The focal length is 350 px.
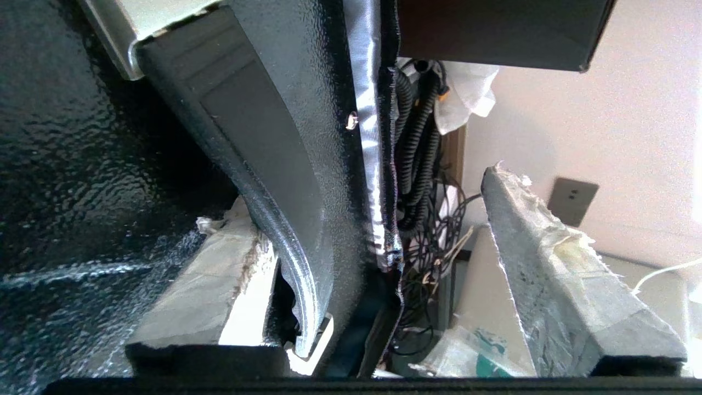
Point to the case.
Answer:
(83,137)

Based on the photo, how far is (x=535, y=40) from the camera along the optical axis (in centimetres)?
21.5

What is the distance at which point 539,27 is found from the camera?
208mm
